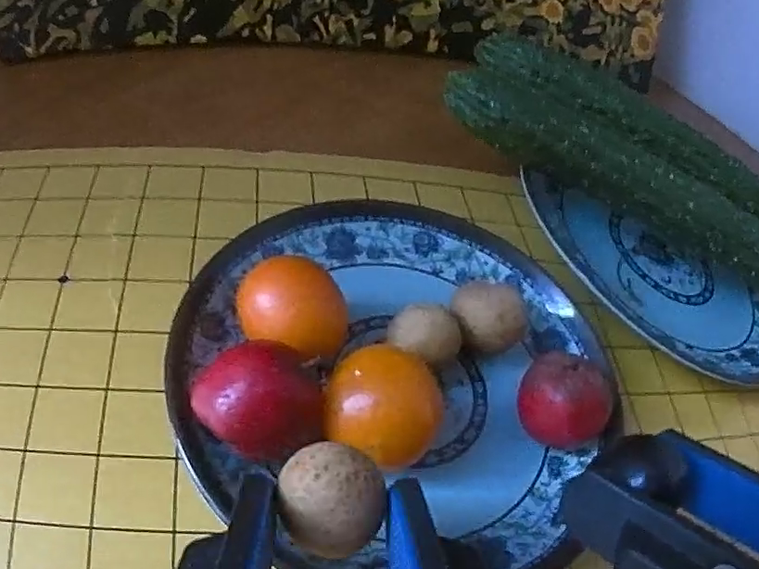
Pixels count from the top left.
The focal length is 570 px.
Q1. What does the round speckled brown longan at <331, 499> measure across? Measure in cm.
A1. About 2 cm

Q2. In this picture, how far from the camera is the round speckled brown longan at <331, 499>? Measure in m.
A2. About 0.11 m

